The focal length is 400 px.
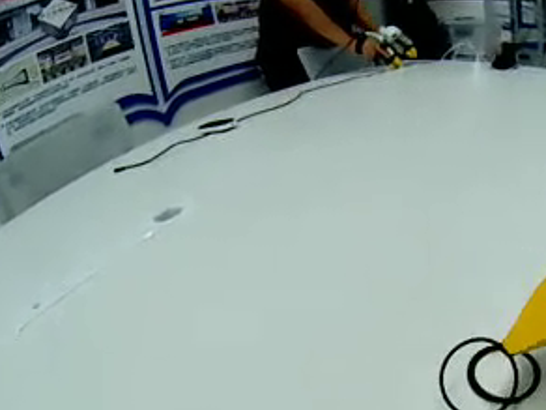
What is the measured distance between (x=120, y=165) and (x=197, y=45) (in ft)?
5.677

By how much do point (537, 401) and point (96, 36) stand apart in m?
2.356

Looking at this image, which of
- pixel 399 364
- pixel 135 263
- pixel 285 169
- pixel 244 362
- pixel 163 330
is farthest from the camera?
pixel 285 169

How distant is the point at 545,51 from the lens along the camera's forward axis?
9.428 feet

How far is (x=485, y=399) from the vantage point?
17.1 cm

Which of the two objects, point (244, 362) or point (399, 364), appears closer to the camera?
point (399, 364)

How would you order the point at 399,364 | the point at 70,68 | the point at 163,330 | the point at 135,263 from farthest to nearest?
the point at 70,68 > the point at 135,263 > the point at 163,330 > the point at 399,364

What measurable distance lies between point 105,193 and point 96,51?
1.619m

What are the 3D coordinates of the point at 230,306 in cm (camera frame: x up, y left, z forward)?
(-8.1, 3.6, 31.5)

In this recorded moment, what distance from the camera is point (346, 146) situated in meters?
0.624

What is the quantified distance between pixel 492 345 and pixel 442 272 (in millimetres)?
89

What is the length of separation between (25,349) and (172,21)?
7.528ft

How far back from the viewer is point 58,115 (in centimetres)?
188.5

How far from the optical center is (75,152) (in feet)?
3.249

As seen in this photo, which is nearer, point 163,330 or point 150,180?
point 163,330

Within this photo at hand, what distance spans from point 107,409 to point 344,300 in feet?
0.648

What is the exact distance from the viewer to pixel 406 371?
212 millimetres

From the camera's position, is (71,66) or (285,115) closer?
(285,115)

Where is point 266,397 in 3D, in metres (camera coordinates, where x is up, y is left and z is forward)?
(-0.116, 0.007, 0.221)

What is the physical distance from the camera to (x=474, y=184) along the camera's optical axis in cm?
41.7

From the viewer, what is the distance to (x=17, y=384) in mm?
290

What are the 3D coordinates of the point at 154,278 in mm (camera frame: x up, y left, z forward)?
(-69, 123, 390)

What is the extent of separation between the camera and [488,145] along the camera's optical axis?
0.530 m
